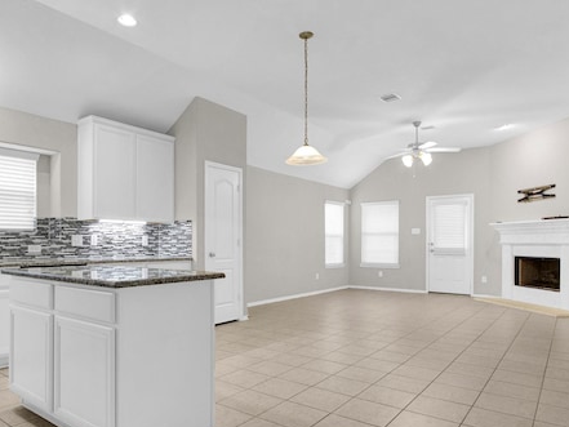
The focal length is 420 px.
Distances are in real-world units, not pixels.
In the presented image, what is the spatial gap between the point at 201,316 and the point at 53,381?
98 cm

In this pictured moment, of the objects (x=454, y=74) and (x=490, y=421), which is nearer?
(x=490, y=421)

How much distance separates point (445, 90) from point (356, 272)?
18.0 feet

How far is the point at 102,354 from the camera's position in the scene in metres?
2.04

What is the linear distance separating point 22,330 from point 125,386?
1137 millimetres

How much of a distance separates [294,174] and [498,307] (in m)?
4.36

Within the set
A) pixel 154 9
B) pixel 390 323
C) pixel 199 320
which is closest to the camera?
pixel 199 320

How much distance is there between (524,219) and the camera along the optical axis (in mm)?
8039

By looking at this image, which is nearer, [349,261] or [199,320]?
[199,320]

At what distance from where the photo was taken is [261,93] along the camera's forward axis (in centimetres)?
571

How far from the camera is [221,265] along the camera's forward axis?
18.9 ft

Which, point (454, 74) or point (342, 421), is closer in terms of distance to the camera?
point (342, 421)

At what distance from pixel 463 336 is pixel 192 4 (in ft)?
15.6

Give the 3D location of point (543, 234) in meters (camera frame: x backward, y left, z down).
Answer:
(-7.45, -4.34, 0.37)

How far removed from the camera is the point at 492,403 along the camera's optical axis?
311cm

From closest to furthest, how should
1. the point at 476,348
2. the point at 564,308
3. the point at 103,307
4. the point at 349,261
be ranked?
the point at 103,307
the point at 476,348
the point at 564,308
the point at 349,261

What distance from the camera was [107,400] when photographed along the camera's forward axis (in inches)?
78.9

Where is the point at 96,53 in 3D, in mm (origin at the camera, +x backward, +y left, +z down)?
(-4226, 1956, -1653)

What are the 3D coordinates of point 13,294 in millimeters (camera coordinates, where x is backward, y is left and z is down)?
(-2702, 1881, 563)

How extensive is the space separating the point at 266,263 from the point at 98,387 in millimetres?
5612

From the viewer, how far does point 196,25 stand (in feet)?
12.8

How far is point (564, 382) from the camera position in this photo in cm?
362

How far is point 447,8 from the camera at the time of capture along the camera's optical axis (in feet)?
12.5
